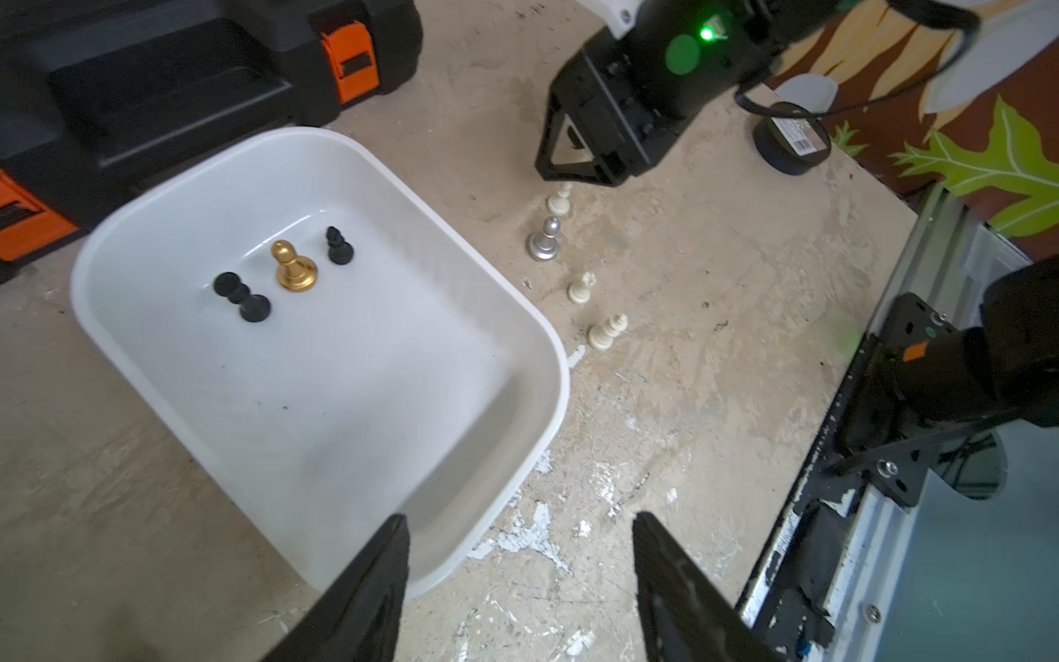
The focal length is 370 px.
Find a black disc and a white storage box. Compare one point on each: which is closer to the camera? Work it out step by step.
Black disc: at (794, 138), depth ≈ 40.9 cm
White storage box: at (533, 326), depth ≈ 22.5 cm
Compare the depths: 22.5 < 40.9
Answer: white storage box
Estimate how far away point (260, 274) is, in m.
0.26
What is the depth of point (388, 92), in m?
0.34
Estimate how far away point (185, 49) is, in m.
0.24
